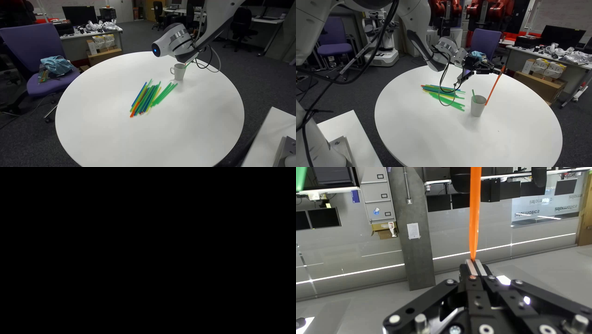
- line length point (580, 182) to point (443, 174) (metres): 3.5
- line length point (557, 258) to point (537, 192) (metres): 1.6
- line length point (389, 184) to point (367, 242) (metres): 1.3
